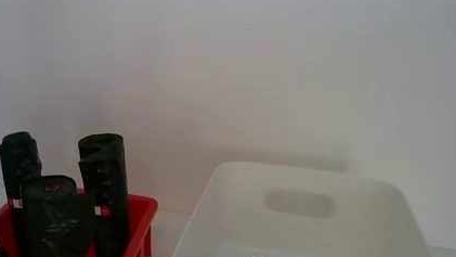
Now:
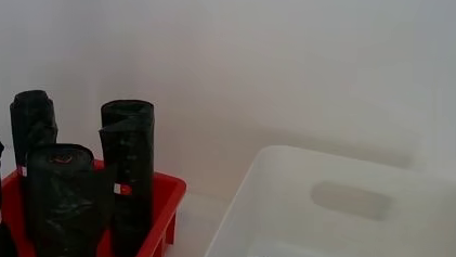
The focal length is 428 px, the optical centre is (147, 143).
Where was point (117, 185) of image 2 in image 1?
[97, 208]
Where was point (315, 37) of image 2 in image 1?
[254, 68]
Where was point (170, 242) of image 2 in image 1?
[148, 255]
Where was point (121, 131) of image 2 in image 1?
[97, 161]
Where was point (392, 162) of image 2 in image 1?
[331, 167]
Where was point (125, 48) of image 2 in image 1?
[94, 88]
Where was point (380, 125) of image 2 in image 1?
[317, 137]
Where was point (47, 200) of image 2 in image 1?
[40, 222]
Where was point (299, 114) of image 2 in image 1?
[249, 133]
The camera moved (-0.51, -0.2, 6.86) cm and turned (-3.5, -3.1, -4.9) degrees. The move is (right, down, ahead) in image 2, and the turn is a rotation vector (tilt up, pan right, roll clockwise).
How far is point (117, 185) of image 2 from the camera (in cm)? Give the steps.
Match in image 1: (97, 208)
Lens distortion: small
With the camera's turn undone = (97, 208) rotated by (3.5, 3.1, 4.9) degrees = (116, 178)
Shift in y = 178 - 185 = -7 px, too small to triangulate
Estimated depth: about 39.1 cm
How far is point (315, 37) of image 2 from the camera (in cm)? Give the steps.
Match in image 1: (254, 68)
Lens distortion: small
With the camera's turn undone = (254, 68) rotated by (3.5, 3.1, 4.9) degrees = (288, 50)
Shift in x = 288 - 315 = -27 px
Pixels from centre = 288 - 147 = 141 px
Depth = (focal length * move right - pixels from centre * move ahead) / shift = (428 * (-0.51) - 141 * 6.86) / (-27) = (-218.28 - 967.26) / (-27) = -1185.54 / (-27) = 43.9 cm
